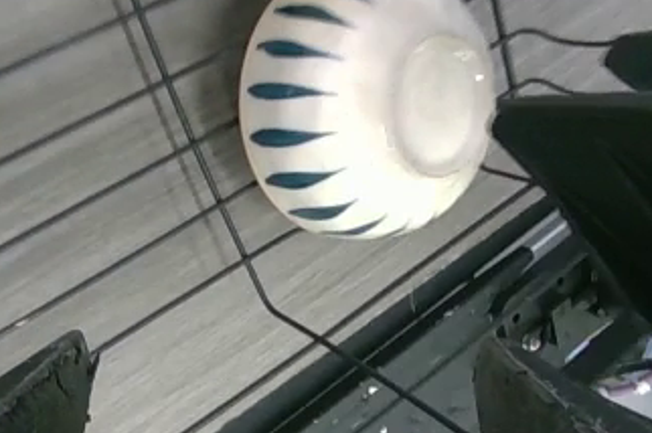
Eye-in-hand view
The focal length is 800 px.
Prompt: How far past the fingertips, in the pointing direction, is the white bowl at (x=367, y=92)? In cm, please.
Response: 14.0

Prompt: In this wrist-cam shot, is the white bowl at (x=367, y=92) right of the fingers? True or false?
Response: true

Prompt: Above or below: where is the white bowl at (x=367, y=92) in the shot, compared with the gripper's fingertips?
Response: above

